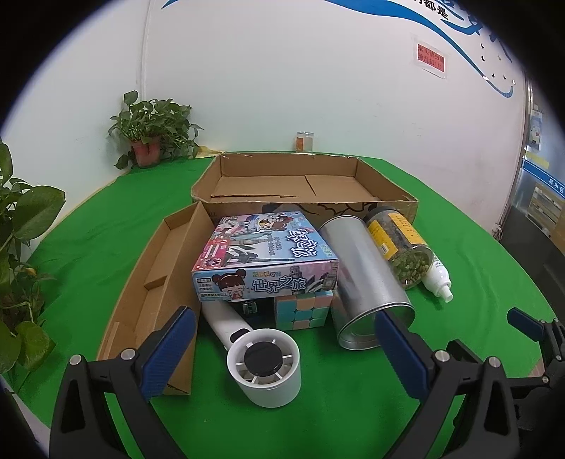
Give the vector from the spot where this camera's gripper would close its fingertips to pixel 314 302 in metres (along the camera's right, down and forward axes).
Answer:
(0.031, 0.025, 0.078)

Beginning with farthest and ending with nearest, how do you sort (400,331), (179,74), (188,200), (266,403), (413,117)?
(413,117)
(179,74)
(188,200)
(266,403)
(400,331)

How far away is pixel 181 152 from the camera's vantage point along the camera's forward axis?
3.090 ft

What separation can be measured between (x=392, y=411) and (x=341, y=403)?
5.8 cm

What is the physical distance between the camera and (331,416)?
150 millimetres

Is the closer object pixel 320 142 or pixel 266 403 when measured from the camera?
pixel 266 403

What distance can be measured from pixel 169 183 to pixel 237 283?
2.019 feet

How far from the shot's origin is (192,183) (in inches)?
24.82

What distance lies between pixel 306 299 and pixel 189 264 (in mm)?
137

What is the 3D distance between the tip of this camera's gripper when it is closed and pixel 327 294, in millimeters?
90

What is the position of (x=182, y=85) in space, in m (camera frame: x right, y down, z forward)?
(-0.542, -0.837, 0.826)

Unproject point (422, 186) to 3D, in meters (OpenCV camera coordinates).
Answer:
(0.609, -0.248, 0.783)

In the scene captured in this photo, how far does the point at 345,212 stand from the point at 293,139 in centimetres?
88.9

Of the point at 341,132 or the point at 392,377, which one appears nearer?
the point at 392,377

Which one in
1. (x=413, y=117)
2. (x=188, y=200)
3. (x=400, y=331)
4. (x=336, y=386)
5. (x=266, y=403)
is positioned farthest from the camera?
(x=413, y=117)

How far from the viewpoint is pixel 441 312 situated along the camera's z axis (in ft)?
0.82

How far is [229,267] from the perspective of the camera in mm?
182

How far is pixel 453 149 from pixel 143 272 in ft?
5.88

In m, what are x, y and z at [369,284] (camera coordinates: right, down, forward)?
(0.082, 0.040, 0.194)

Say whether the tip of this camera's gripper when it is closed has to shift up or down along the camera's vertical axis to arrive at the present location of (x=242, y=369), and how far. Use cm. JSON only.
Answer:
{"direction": "down", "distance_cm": 6.3}

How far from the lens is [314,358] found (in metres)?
0.20

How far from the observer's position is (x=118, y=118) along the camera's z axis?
663mm

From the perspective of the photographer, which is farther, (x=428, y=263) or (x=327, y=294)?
(x=428, y=263)

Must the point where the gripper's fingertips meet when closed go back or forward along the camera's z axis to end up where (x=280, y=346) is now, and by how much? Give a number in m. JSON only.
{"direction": "forward", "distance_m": 0.026}

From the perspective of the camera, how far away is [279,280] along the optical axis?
191 mm

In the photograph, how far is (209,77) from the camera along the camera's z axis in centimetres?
82.3

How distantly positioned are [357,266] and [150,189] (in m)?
0.68
